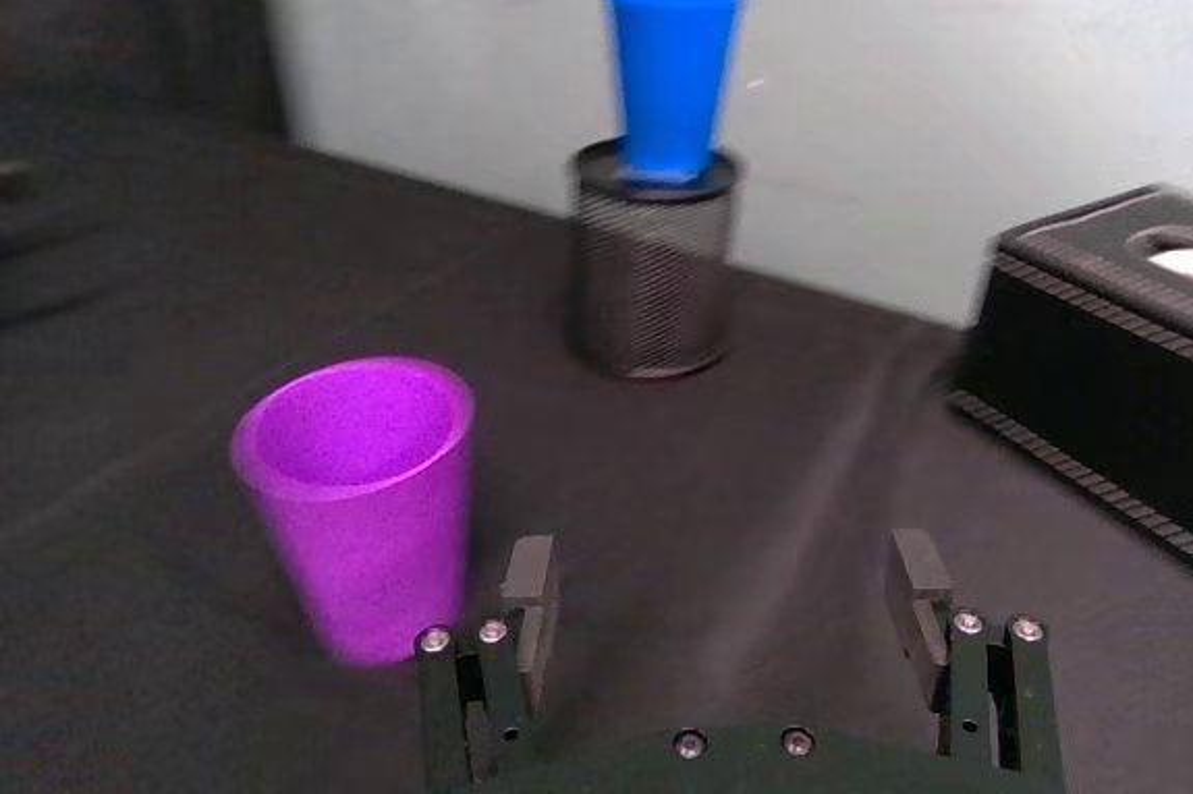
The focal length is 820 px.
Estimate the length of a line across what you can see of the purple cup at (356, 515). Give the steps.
Physical size ≈ 5.9 cm
Endpoints: (278, 555), (467, 460)
Size in the image = √((467 - 278)² + (555 - 460)²) = 212 px
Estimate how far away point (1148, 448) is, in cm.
31.2
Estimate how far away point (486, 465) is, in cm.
34.7
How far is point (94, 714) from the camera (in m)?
0.241
